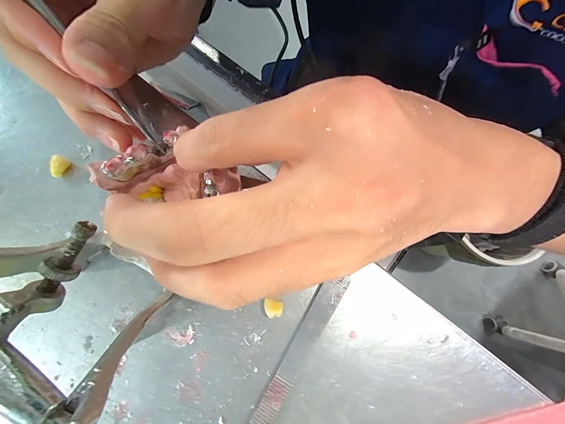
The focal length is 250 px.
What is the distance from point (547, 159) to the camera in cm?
11.5

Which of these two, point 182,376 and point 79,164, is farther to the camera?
point 79,164

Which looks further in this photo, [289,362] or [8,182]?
[8,182]

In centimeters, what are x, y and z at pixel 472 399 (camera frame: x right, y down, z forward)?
(8.9, 8.8, 11.6)

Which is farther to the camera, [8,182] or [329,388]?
[8,182]

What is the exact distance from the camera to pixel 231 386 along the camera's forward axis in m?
0.12

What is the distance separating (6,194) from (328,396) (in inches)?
7.93

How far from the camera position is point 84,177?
0.14m

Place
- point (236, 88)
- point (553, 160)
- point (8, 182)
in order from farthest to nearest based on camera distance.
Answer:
point (236, 88) > point (8, 182) > point (553, 160)

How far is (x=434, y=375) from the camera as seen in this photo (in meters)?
0.12

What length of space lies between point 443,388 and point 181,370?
125mm

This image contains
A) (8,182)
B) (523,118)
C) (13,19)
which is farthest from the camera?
(523,118)

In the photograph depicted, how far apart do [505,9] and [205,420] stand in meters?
0.34

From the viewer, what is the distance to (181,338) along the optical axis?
120mm

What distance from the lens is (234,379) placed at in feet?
0.38

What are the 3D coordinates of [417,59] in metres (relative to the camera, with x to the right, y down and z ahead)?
(0.171, -0.192, 0.311)

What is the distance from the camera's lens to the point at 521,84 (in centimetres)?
21.1

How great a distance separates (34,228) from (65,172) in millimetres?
33

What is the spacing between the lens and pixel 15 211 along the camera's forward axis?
0.445 feet

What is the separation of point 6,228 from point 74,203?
0.115 ft

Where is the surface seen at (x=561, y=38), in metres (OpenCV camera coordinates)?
(0.211, -0.131, 0.186)

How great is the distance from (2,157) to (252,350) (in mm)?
178

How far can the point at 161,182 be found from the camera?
11.5 centimetres
